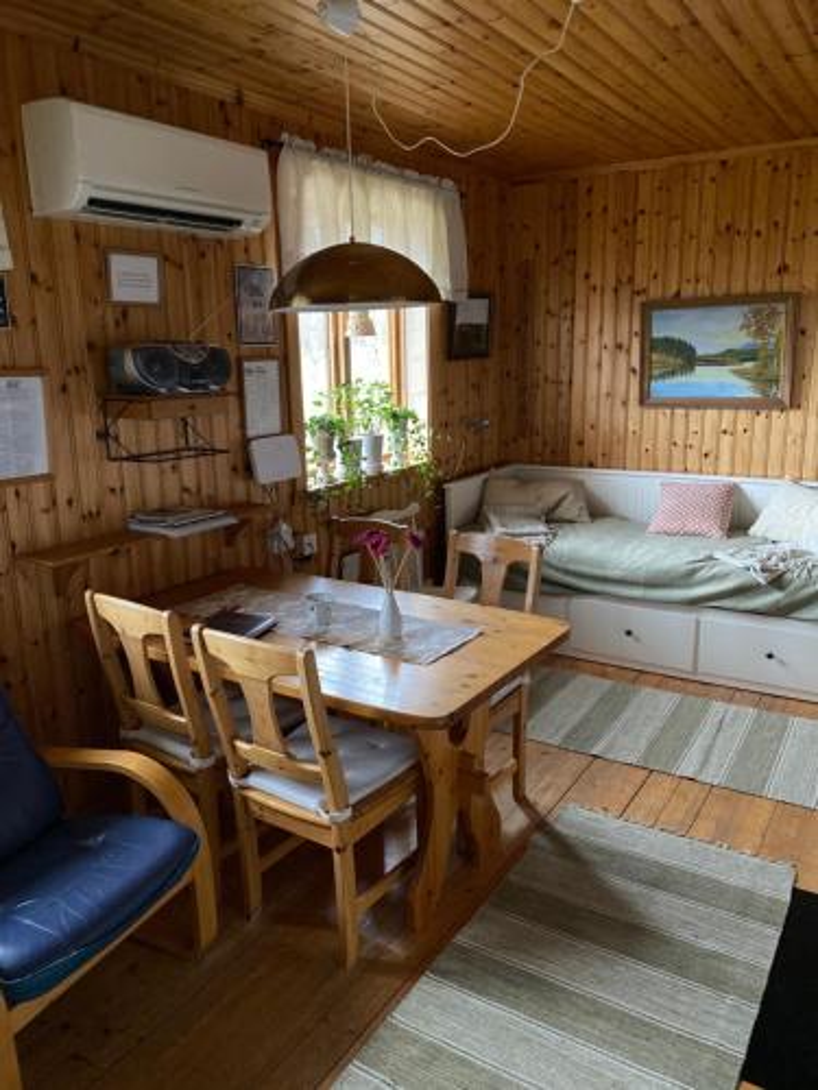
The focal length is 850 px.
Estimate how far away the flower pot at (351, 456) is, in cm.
394.9
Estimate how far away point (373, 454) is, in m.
4.11
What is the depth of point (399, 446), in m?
4.33
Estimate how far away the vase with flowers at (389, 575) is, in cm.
252.7
